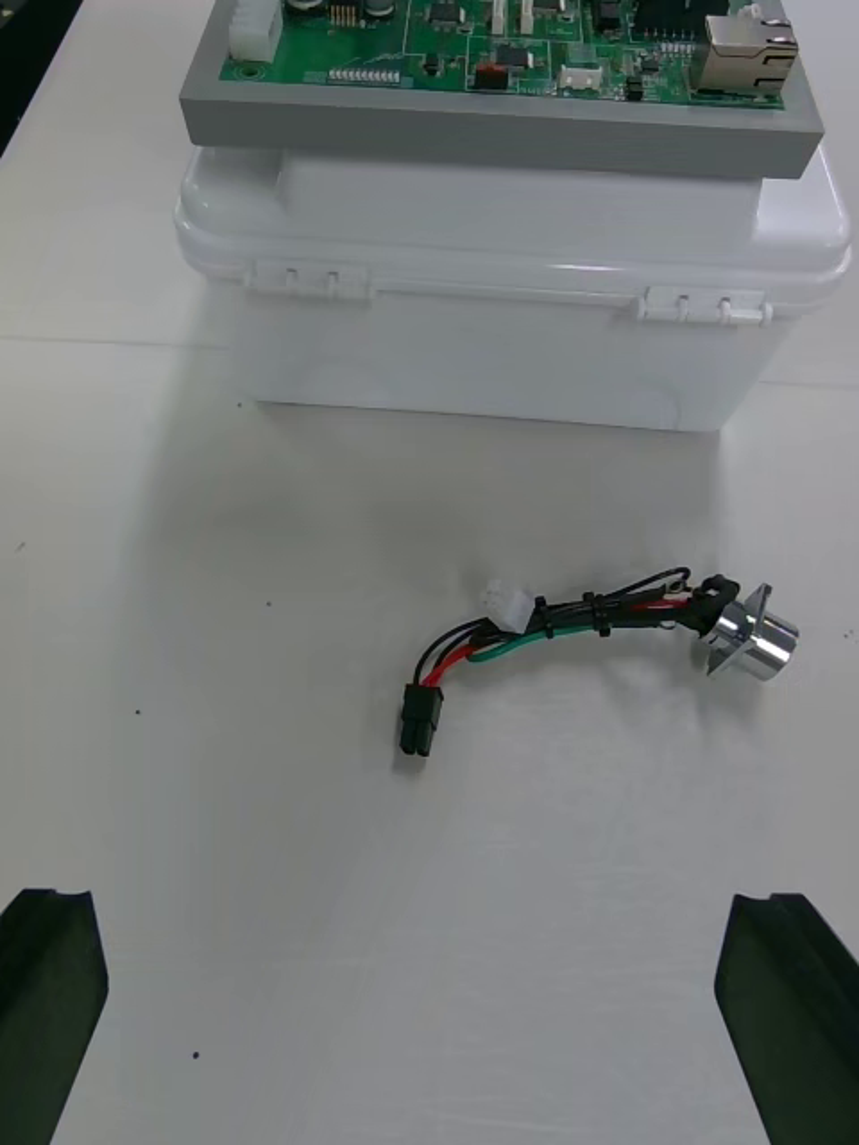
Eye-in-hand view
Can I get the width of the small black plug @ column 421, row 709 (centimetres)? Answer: 1.4 centimetres
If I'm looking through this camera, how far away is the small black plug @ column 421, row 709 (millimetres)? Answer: 272 millimetres
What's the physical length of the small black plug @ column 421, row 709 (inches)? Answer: 1.0 inches
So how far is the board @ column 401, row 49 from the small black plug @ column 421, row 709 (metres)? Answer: 0.225 metres
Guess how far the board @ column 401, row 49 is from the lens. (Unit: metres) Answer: 0.220 metres
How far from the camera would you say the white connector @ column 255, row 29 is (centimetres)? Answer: 21.0 centimetres
